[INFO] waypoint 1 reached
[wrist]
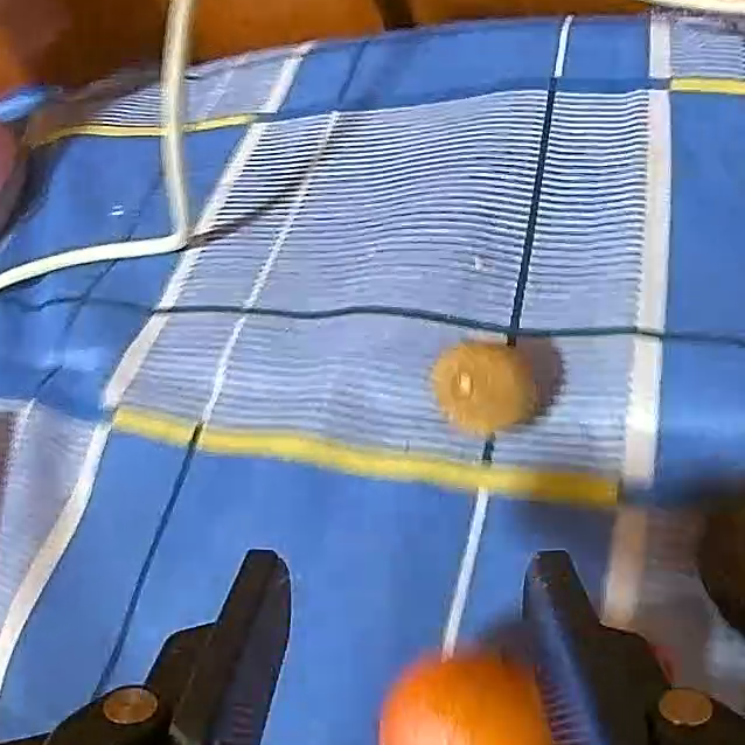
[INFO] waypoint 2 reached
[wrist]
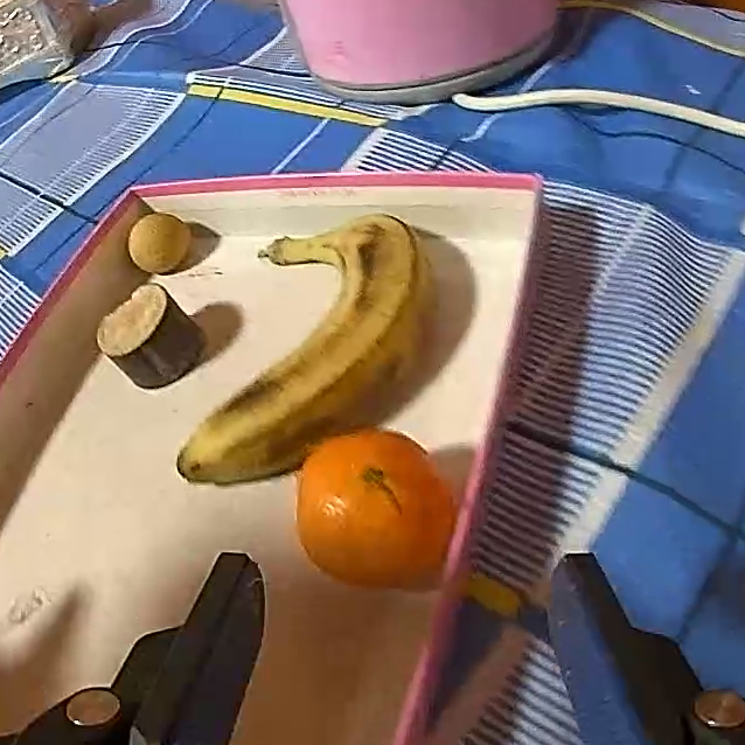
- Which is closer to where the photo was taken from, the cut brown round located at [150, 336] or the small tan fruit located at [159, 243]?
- the cut brown round
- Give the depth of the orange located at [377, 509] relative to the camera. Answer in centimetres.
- 16.9 cm
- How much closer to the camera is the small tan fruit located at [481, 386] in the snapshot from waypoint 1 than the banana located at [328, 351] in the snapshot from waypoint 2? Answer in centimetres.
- 3.2 cm
